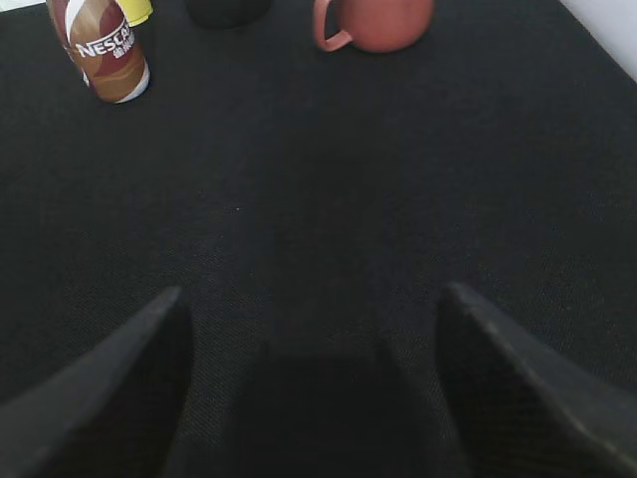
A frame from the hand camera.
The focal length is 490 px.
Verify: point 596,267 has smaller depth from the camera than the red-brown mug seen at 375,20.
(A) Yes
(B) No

(A) Yes

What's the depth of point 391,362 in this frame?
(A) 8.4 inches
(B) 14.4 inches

(A) 8.4 inches

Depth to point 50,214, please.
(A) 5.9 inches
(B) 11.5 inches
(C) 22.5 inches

(B) 11.5 inches

